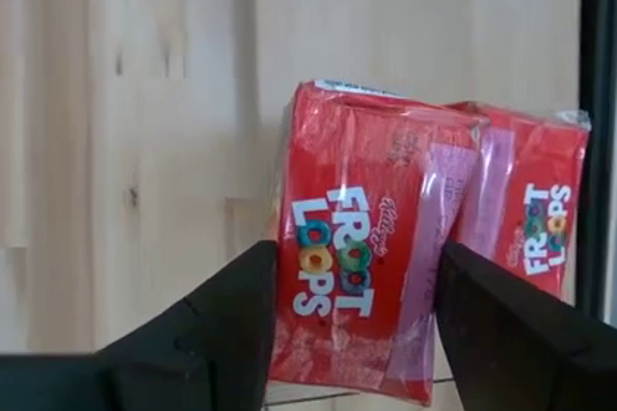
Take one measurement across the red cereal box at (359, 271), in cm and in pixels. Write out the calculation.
Real size ≈ 6.5 cm
Edge pixels: (341, 386), (388, 95)
Size in pixels = √((388 - 341)² + (386 - 95)²) = 295 px
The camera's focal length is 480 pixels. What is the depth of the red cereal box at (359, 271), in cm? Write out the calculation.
Distance = focal length × real size / size in pixels = 480 × 6.5 / 295 = 10.6 cm
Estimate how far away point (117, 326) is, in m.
0.272
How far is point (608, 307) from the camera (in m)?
0.353
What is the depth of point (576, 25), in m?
0.320
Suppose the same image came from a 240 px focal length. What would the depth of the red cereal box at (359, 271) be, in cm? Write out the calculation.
Distance = focal length × real size / size in pixels = 240 × 6.5 / 295 = 5.3 cm
